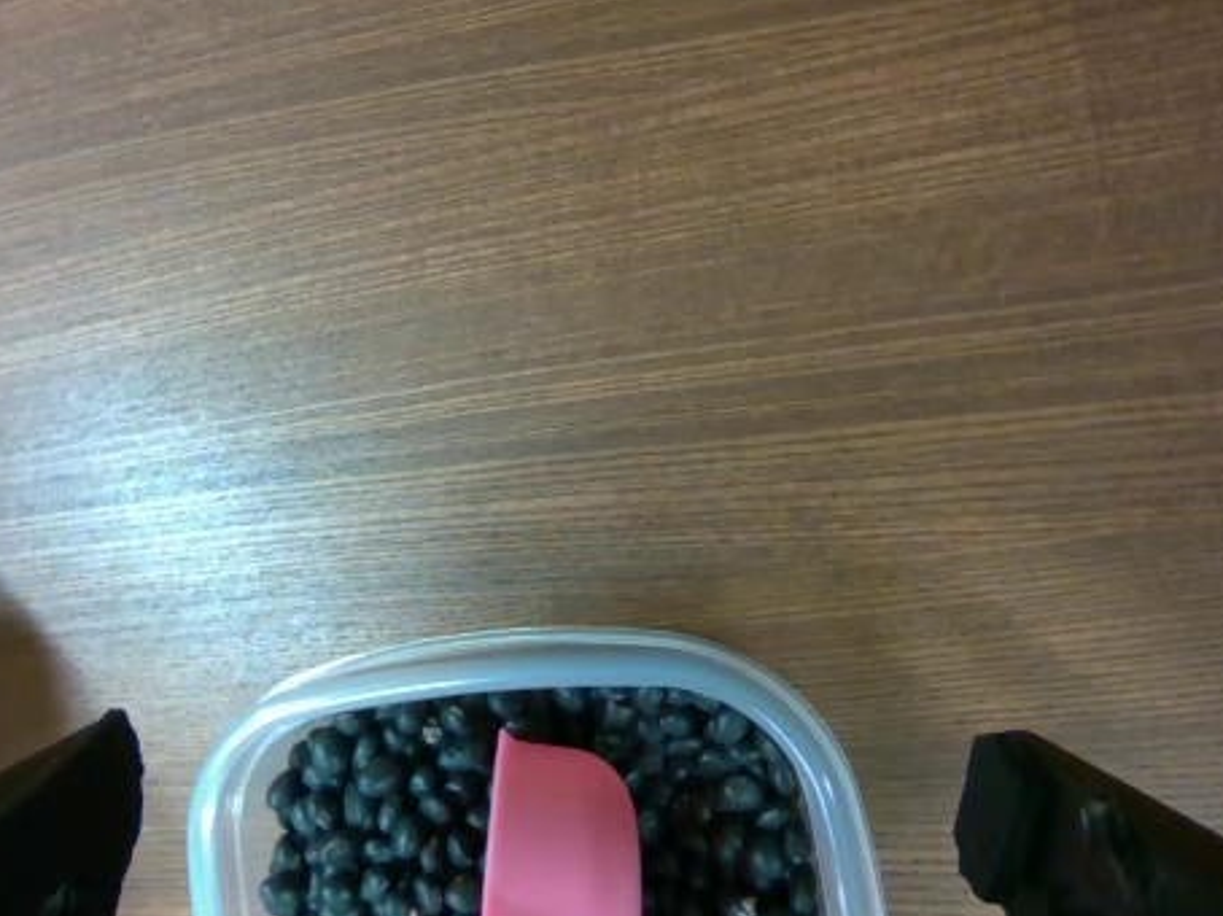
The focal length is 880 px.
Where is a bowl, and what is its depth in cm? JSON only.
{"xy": [534, 656], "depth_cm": 19.7}
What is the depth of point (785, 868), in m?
0.204
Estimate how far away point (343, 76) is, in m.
0.293
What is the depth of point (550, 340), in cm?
27.1
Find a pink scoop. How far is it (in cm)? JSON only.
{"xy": [564, 825], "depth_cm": 19.4}
